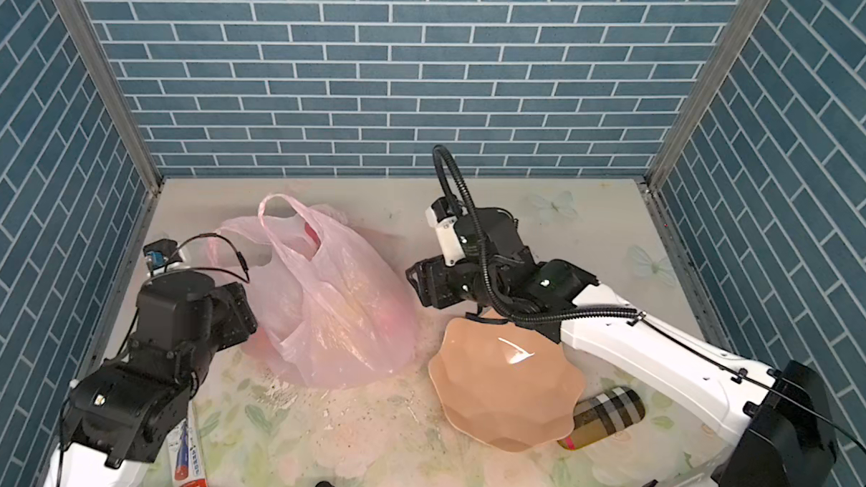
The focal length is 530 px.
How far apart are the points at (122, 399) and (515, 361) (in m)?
0.664
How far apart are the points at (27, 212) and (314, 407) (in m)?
0.556
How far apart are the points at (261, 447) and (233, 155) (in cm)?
66.2
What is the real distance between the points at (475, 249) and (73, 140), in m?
0.775
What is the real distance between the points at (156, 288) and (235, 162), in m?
0.799
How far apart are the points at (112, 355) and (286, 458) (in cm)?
38.2
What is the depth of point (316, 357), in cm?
82.2
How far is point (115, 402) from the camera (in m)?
0.449
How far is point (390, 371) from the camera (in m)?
0.860
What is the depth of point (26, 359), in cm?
82.9
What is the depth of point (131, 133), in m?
1.136
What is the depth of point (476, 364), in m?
0.926
